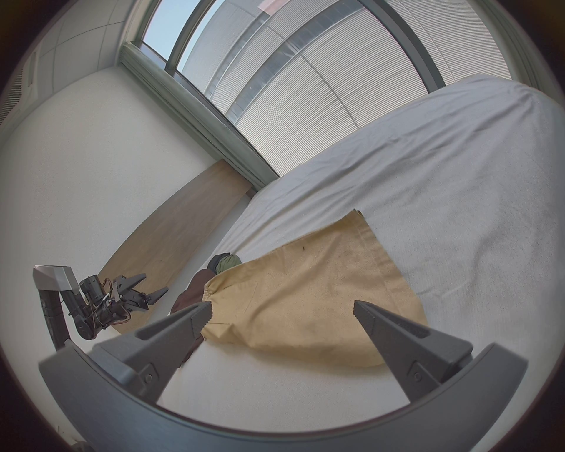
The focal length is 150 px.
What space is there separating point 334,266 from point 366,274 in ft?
0.195

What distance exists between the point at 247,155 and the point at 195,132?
554mm

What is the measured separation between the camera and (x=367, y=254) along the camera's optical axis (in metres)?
0.206

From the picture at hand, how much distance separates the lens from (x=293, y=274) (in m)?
0.284

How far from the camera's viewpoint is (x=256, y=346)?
0.188 m

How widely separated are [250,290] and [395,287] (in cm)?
28.6

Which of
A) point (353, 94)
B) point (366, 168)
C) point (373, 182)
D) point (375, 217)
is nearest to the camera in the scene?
point (375, 217)

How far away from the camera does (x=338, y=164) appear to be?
55.9cm

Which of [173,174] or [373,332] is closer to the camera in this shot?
[373,332]

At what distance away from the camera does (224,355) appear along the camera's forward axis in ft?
0.827

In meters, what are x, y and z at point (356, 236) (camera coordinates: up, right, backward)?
(-0.017, 0.129, -0.248)

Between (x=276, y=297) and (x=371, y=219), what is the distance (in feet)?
0.713

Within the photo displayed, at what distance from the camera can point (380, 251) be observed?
0.193 m

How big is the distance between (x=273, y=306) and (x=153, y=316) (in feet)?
3.087

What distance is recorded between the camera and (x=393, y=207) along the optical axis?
0.761 ft

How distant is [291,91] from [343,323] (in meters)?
1.254

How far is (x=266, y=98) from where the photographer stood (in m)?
0.926

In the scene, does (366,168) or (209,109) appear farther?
(209,109)

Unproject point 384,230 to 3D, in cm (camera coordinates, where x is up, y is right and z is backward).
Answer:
(-0.7, 16.5, -21.8)

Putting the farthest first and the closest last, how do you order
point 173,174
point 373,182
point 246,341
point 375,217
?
point 173,174 > point 373,182 > point 375,217 > point 246,341

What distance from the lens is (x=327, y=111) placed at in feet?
2.847

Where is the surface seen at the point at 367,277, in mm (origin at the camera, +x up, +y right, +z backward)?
(-67, 112, -178)

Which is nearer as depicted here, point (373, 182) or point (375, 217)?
point (375, 217)
